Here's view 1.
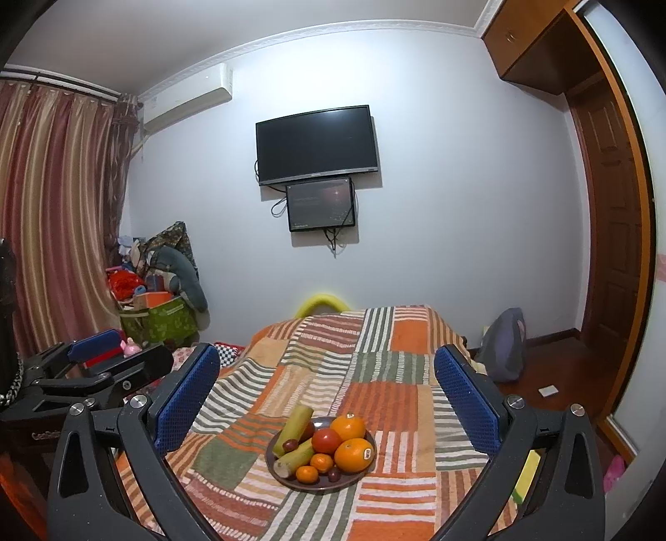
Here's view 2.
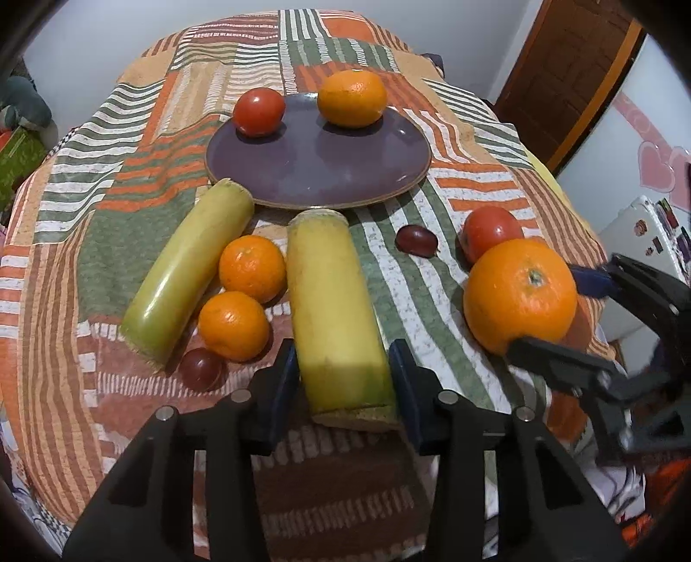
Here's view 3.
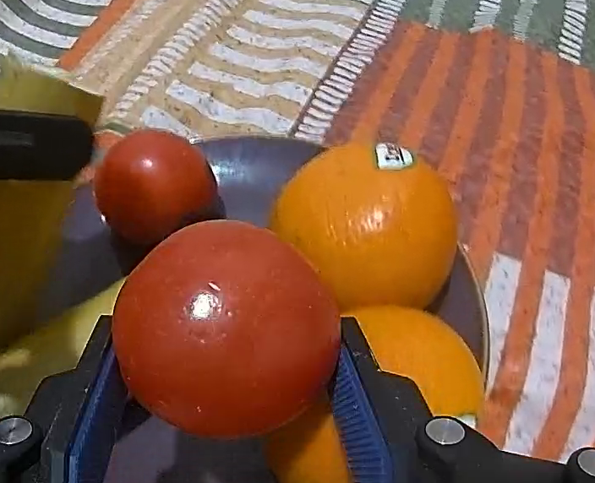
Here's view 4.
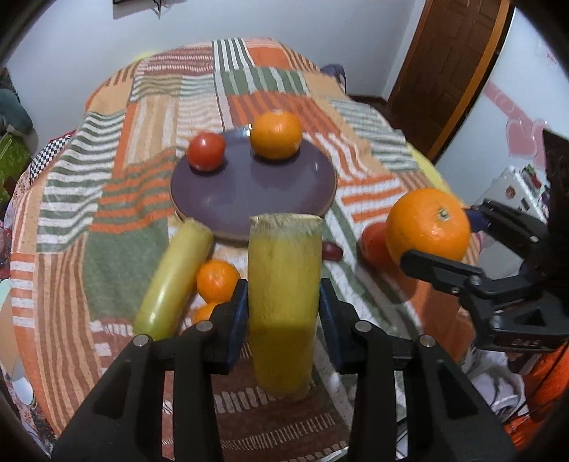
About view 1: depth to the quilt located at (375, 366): 2 feet
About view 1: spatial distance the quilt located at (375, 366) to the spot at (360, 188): 4 feet
